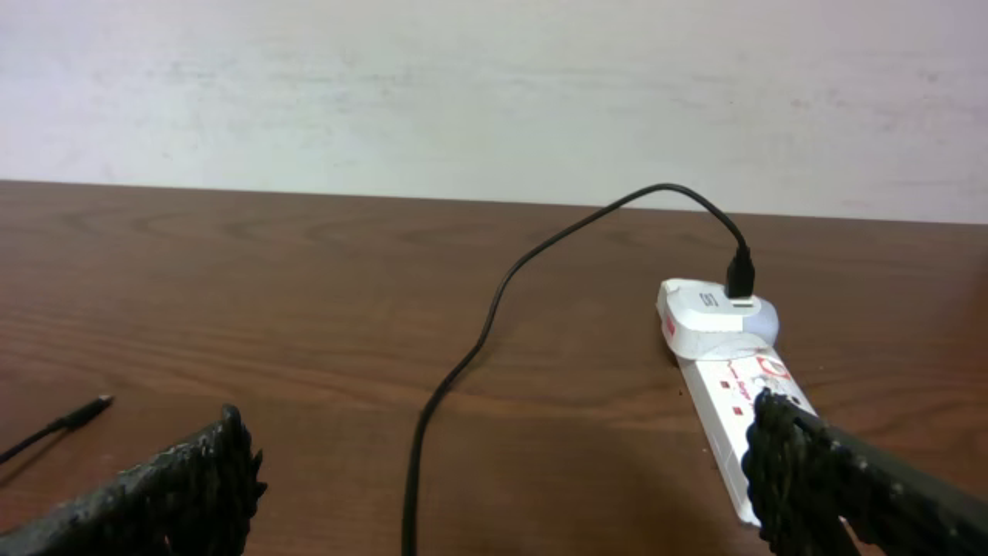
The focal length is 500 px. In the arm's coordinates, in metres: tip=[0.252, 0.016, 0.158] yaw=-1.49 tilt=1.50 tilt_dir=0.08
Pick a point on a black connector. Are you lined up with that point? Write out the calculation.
Black connector: at (743, 267)
Where the gripper would land if lowered vertically: below the image
Offset right in the image: about 0.166 m
Offset up in the image: about 0.226 m
Image right, in the arm's axes = (cos(yaw), sin(yaw)) = (cos(-1.49), sin(-1.49)) = (0.081, -0.997)
Image up, in the arm's axes = (-sin(yaw), cos(yaw)) = (0.997, 0.081)
Move = offset right * image right + offset up * image up = 0.166 * (0.081, -0.997) + 0.226 * (0.997, 0.081) = (0.239, -0.147) m
Goal = tip + move = (0.252, 0.016) + (0.239, -0.147) = (0.491, -0.131) m
Length of the move = sqrt(0.239^2 + (-0.147)^2) = 0.281 m
Lined up (within 0.02 m)? 0.281 >= 0.02, so no
